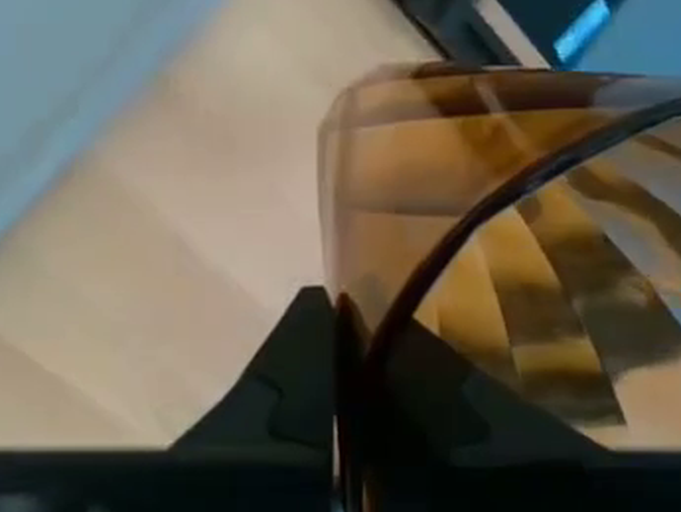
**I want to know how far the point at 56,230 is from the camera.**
That's 27.2 centimetres.

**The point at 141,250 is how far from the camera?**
The depth is 28.7 centimetres.

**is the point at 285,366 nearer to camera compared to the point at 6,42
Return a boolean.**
True

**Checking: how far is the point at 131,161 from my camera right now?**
The point at 131,161 sits about 27.4 centimetres away.

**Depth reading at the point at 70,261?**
It's 27.8 centimetres away.

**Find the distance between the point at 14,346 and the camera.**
Its depth is about 28.2 centimetres.

